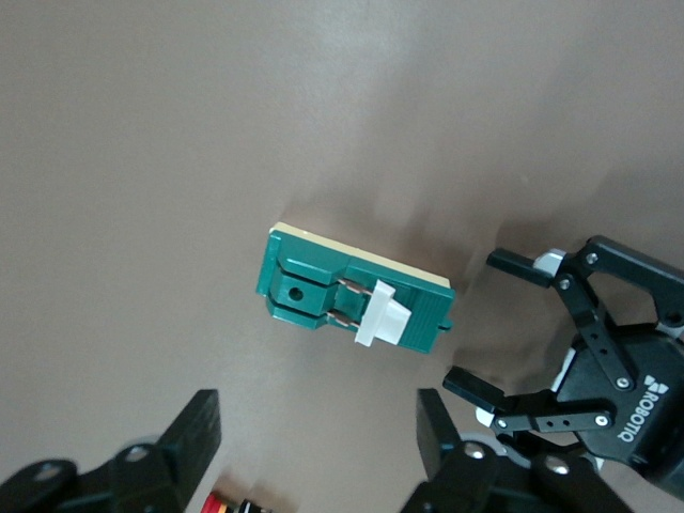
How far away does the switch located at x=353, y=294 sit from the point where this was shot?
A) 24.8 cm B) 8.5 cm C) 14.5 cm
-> A) 24.8 cm
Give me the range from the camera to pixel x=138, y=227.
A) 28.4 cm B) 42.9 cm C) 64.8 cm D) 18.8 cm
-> A) 28.4 cm
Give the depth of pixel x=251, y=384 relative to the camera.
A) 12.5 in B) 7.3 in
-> A) 12.5 in
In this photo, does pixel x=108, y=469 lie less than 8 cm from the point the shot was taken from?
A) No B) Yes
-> A) No
